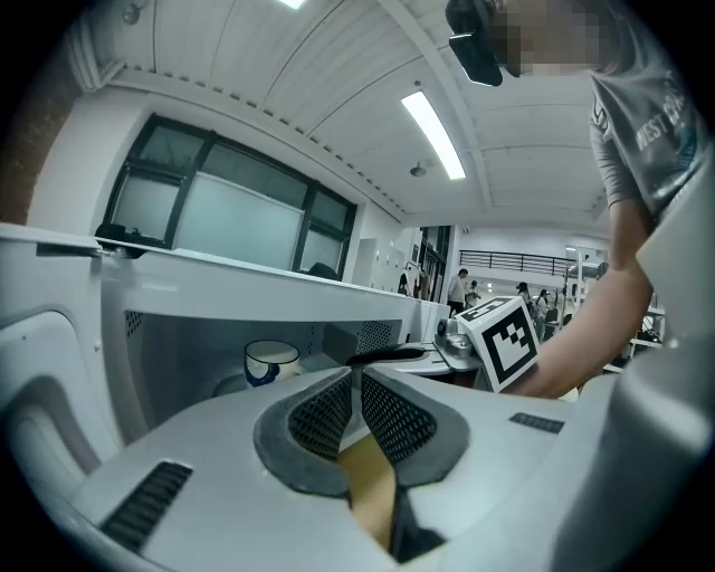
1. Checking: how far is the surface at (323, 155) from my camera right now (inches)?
~83.4 inches
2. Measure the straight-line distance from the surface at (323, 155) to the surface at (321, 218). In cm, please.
~101.4 centimeters
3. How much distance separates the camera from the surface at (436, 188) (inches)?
~99.8 inches
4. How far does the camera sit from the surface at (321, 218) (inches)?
~110.2 inches
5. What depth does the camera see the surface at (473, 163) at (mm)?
~1719 millimeters
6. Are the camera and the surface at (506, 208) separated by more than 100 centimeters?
yes
